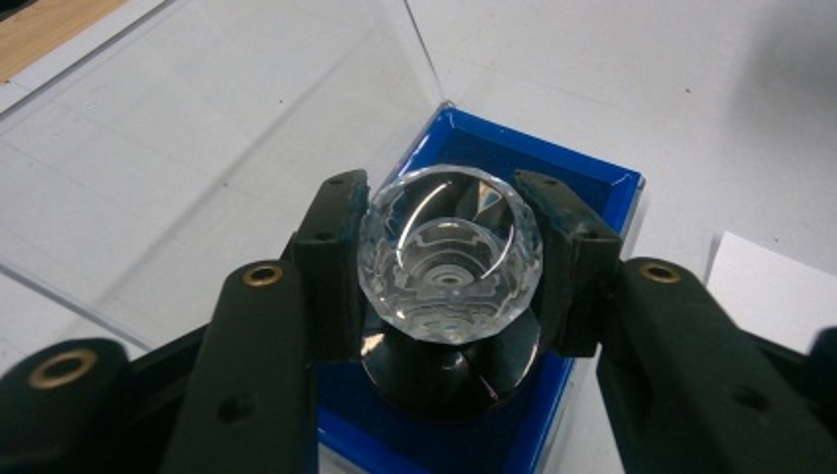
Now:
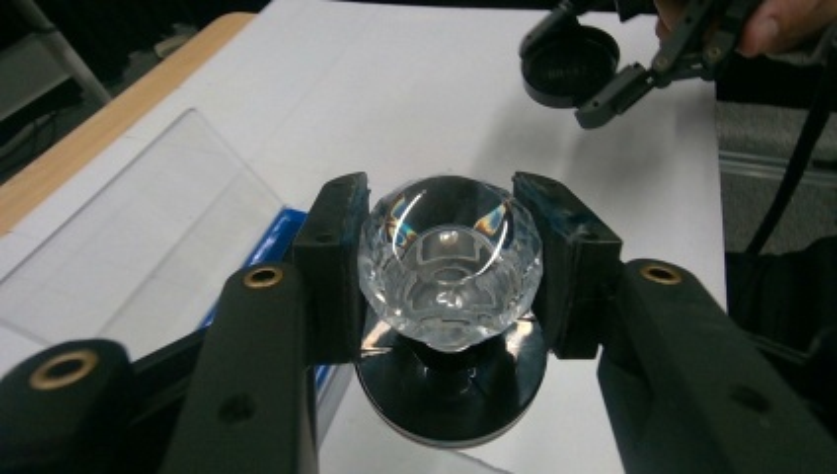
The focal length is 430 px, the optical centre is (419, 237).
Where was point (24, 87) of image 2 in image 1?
out of view
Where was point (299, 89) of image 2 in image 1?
out of view
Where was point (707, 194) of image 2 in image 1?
out of view
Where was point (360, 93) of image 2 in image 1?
out of view
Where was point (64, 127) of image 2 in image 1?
out of view
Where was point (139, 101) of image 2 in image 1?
out of view
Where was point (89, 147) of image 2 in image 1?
out of view
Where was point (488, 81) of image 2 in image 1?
out of view
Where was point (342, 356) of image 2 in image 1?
on the gripper
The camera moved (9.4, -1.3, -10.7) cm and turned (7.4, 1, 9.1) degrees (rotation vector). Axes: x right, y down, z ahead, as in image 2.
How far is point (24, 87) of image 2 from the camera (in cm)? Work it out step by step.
In image 1: out of view, so can't triangulate
Depth by eye ≈ 136.5 cm
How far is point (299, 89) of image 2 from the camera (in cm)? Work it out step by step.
In image 1: out of view, so can't triangulate
Depth by eye ≈ 41.3 cm
